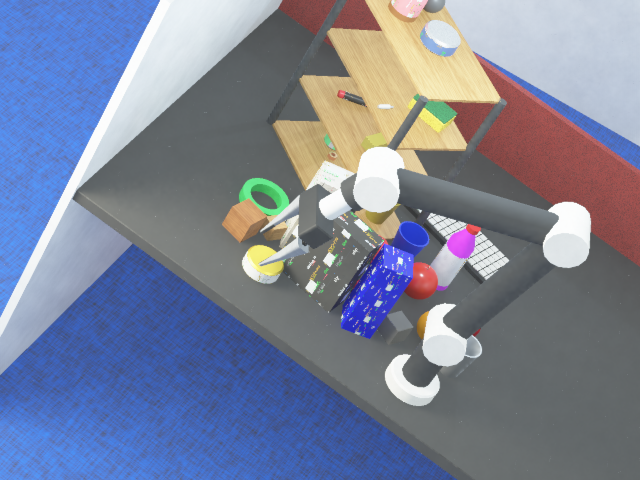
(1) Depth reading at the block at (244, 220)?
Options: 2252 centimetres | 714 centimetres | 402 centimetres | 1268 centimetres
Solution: 402 centimetres
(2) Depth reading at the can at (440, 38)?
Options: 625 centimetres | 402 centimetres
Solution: 402 centimetres
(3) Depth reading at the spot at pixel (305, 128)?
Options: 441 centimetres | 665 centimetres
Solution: 441 centimetres
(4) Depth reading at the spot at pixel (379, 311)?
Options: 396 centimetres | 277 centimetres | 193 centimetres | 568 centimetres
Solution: 396 centimetres
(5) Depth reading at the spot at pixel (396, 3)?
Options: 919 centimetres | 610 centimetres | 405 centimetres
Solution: 405 centimetres
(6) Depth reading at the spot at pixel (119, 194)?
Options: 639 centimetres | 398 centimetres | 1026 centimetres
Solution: 398 centimetres
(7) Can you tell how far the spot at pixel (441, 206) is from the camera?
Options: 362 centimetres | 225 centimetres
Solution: 362 centimetres
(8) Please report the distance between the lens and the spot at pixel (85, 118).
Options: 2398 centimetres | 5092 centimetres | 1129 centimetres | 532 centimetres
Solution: 532 centimetres
